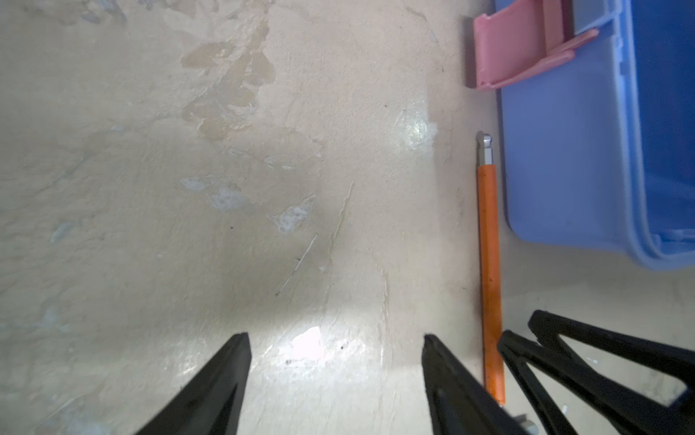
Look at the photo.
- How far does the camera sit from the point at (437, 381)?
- Approx. 8.1 cm.
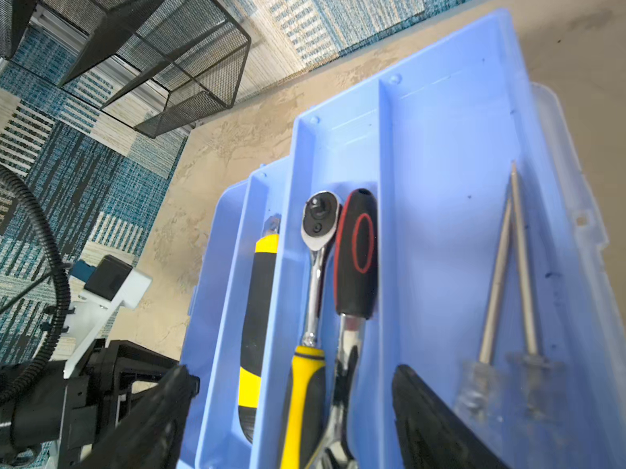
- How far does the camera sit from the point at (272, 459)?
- Approx. 15.3 cm.
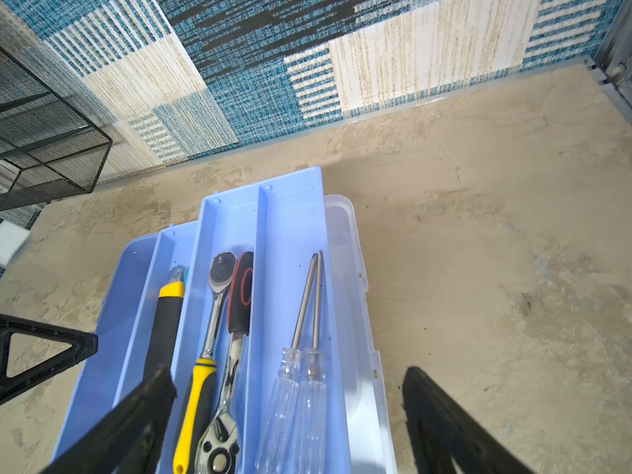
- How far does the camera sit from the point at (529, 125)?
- Approx. 35.6 cm.
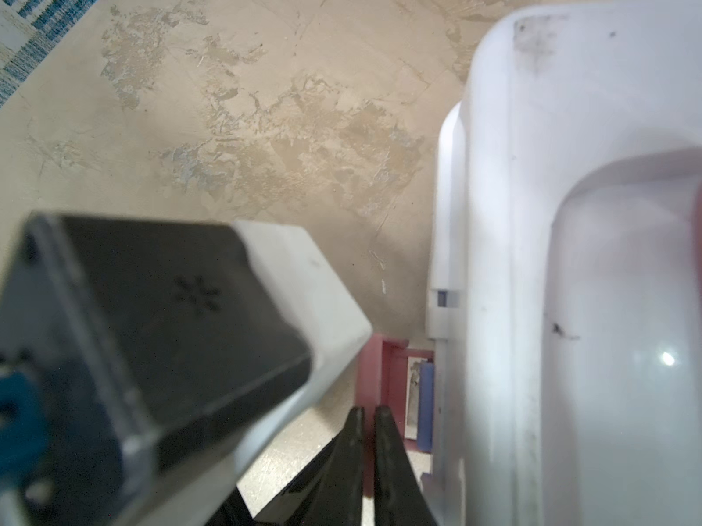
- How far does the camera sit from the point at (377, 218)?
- Approx. 22.3 cm.
